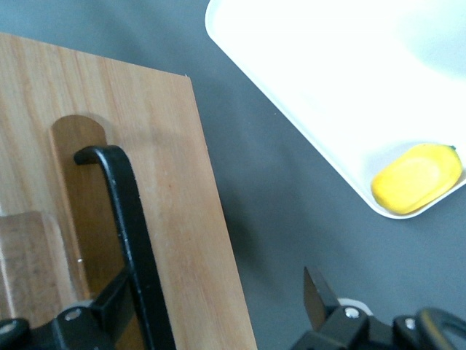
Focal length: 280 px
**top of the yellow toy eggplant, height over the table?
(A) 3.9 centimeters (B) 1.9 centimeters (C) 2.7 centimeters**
(A)

